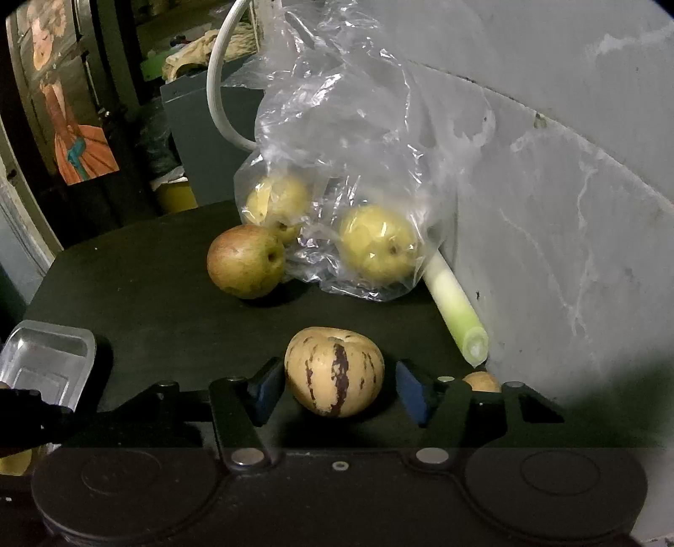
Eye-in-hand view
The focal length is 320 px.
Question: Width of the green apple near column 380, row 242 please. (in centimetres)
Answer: 5.0 centimetres

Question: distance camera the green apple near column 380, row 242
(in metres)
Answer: 0.189 metres

